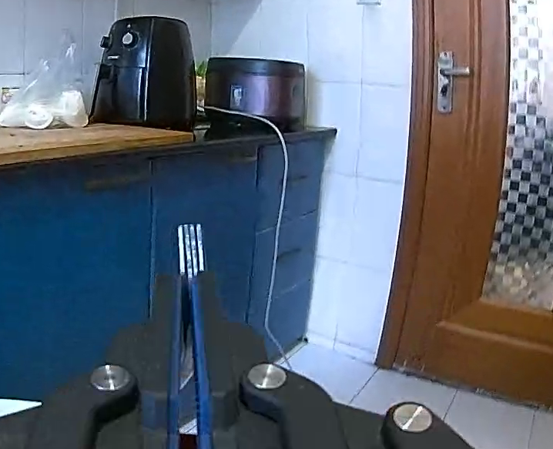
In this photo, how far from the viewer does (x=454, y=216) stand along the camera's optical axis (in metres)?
1.386

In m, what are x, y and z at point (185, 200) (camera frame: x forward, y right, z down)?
(1.019, -0.199, -0.052)

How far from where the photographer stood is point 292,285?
61.05 inches

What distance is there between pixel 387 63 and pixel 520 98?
43.5 centimetres

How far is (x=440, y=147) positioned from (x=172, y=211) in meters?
0.836

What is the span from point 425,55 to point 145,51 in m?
0.824

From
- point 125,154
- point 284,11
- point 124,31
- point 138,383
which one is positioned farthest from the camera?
point 284,11

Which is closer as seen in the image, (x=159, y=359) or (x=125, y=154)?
(x=159, y=359)

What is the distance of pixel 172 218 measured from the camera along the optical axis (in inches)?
39.31

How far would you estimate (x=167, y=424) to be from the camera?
0.245ft

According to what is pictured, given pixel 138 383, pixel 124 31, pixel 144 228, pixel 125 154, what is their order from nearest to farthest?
1. pixel 138 383
2. pixel 125 154
3. pixel 144 228
4. pixel 124 31

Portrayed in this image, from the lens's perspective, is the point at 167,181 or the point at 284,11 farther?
the point at 284,11

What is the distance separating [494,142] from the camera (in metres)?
1.279

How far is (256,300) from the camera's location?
4.505ft

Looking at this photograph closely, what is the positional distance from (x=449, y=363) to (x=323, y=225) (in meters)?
0.652

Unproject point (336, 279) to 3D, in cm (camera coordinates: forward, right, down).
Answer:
(164.9, 21.5, 19.3)

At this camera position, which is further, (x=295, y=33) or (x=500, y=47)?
(x=295, y=33)

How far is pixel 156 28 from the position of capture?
1059 mm

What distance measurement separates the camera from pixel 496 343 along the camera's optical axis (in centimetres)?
136.9

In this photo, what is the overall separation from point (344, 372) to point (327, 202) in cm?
58.5

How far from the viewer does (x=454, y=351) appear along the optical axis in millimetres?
1451

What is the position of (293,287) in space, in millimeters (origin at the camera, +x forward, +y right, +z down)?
(1556, 58, 208)

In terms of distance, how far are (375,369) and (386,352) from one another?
0.236 feet
